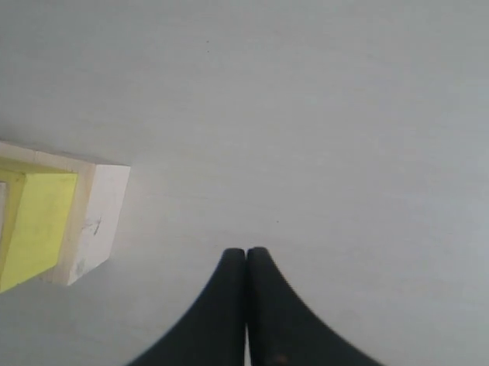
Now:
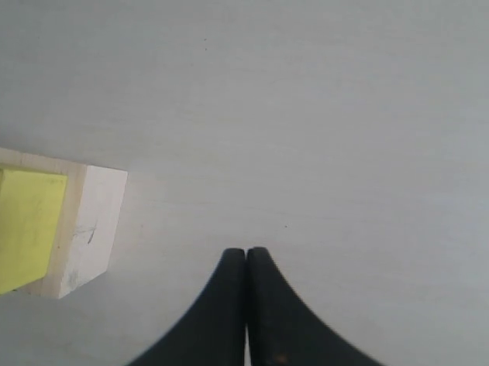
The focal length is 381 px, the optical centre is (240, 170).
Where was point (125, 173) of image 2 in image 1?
[128, 168]
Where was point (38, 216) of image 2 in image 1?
[52, 212]
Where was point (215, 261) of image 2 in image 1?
[210, 252]
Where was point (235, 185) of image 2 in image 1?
[231, 182]
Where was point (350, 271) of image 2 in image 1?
[336, 265]
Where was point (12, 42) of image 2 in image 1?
[20, 38]
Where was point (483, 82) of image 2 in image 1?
[469, 93]
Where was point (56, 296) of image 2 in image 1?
[65, 283]
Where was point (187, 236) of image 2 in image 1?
[185, 229]
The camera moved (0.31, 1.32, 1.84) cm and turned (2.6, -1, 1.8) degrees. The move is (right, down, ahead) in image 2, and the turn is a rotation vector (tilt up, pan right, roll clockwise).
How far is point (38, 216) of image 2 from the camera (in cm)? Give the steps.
Match in image 1: (52, 212)
Lens distortion: small
Without the rotation = (52, 212) rotated by (-2.6, 1, -1.8) degrees = (61, 235)
Shift in x = 61 - 38 = 23 px
Pixels from centre = 61 - 240 = -179 px
Depth = (focal length × move right - pixels from centre × move ahead) / shift = (381 × 0.31 - (-179) × 1.84) / 23 = (118.11 - (-329.36)) / 23 = 447.47 / 23 = 19.5 cm
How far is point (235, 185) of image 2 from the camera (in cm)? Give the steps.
Match in image 1: (231, 182)
Lens distortion: small
Without the rotation = (231, 182) rotated by (-2.6, 1, -1.8) degrees = (238, 200)
Shift in y = 200 - 185 = 15 px
Pixels from centre = 200 - 170 = 30 px
Depth = (focal length × move down - pixels from centre × move ahead) / shift = (381 × 1.32 - 30 × 1.84) / 15 = (502.92 - 55.2) / 15 = 447.72 / 15 = 29.8 cm
